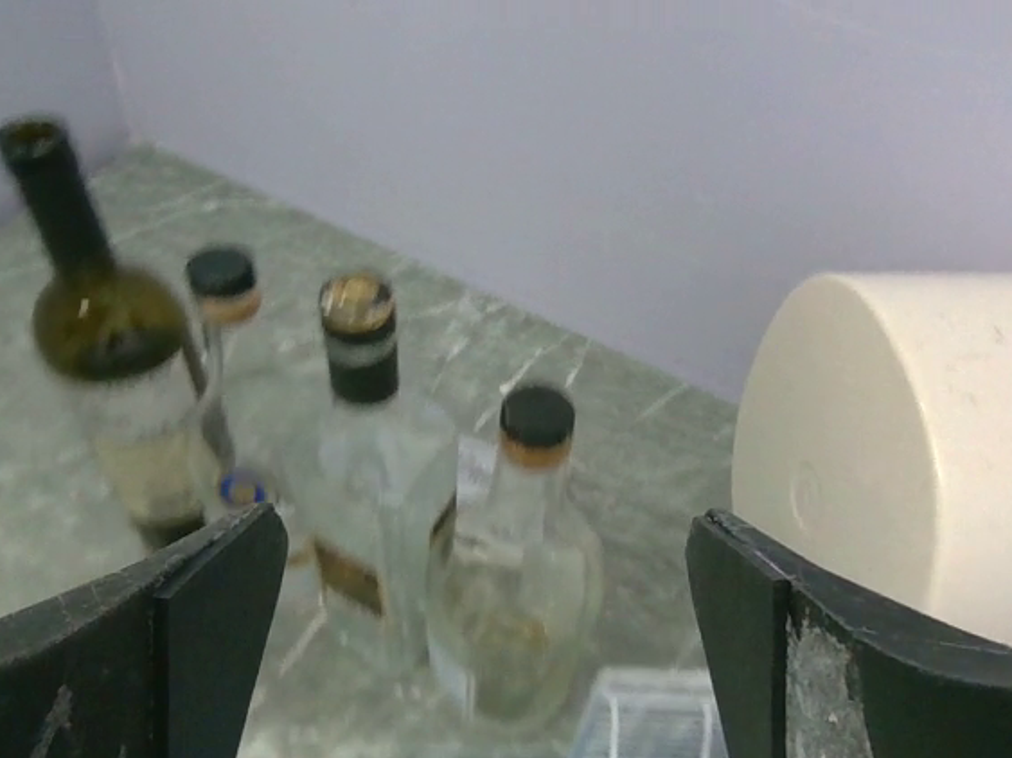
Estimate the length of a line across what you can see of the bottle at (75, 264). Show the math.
True size ≈ 20.3 cm
Endpoints: (2, 127), (190, 476)
Apparent size = √((190 - 2)² + (476 - 127)²) = 396 px
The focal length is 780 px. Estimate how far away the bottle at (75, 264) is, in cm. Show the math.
Distance from the camera = focal length · true size / apparent size = 780 · 20.3 / 396 = 40.0 cm
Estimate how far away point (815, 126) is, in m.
0.485
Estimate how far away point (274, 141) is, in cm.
74.1
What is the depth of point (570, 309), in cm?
68.1
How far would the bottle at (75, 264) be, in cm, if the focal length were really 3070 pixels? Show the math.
Distance from the camera = focal length · true size / apparent size = 3070 · 20.3 / 396 = 157.4 cm
